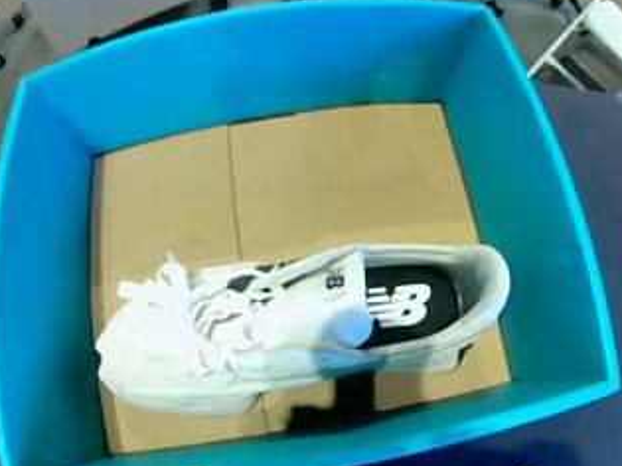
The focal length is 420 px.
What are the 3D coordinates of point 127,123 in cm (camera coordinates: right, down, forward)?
(-17.0, -10.9, 35.3)

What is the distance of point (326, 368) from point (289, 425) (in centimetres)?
11.7

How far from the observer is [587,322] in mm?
208

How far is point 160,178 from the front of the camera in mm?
374

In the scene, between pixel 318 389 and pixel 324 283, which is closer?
pixel 324 283

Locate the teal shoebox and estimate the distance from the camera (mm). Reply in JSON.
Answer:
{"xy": [32, 338], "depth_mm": 236}

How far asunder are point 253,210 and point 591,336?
28.1cm

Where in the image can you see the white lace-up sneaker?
[279, 328]

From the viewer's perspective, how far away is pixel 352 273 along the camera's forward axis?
221 millimetres

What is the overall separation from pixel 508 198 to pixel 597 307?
0.396 feet

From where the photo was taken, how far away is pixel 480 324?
224 millimetres

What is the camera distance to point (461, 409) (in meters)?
0.225

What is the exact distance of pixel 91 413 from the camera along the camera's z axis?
0.943 ft

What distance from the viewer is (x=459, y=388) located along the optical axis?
30.8 cm

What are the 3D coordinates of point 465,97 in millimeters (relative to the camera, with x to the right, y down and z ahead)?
(133, -129, 349)

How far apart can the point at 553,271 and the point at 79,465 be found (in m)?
0.373

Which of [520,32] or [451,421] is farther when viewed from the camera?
[520,32]

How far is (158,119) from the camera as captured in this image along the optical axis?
362 mm

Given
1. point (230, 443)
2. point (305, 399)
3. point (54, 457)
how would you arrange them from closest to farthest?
point (54, 457)
point (230, 443)
point (305, 399)
